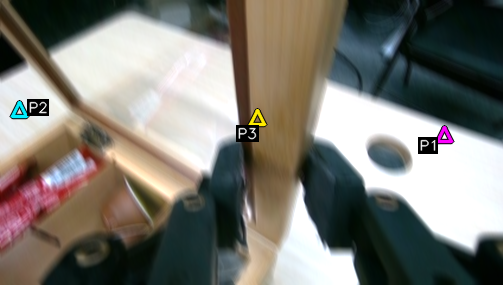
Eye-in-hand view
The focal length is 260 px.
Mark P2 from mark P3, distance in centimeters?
43.0

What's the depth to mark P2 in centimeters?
35.8

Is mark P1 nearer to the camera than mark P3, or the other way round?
mark P3

